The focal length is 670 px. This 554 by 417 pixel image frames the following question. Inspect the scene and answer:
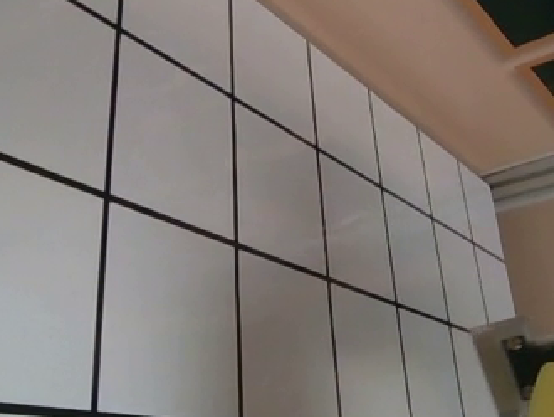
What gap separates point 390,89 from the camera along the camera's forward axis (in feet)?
2.235

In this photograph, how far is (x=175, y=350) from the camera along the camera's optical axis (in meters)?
0.332

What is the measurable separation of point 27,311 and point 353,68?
443mm

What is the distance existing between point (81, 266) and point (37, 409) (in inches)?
2.52

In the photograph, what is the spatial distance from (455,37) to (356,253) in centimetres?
23.4

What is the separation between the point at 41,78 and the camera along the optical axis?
11.83 inches

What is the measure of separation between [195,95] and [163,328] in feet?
0.478

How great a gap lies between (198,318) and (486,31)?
0.402 m

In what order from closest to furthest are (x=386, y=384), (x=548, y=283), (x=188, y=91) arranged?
(x=188, y=91) < (x=386, y=384) < (x=548, y=283)

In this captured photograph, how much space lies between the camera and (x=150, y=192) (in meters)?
0.344

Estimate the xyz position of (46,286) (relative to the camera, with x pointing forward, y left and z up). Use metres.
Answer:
(0.276, 0.098, -0.033)

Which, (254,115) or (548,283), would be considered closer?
(254,115)

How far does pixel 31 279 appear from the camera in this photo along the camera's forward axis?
27.1 cm

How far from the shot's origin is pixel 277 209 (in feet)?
1.446

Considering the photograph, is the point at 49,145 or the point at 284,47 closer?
the point at 49,145

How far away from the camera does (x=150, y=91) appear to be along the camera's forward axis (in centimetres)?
36.4

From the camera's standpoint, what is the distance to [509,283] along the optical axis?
0.873 metres

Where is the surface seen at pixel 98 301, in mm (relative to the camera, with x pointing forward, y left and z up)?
(298, 81, -42)

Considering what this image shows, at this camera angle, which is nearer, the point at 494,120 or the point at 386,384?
the point at 386,384

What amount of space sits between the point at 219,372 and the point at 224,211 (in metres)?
0.092

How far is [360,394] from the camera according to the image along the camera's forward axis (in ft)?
1.531

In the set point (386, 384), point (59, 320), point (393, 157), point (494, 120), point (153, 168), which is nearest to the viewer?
point (59, 320)

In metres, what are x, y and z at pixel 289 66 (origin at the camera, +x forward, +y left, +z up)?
(0.504, -0.009, 0.108)
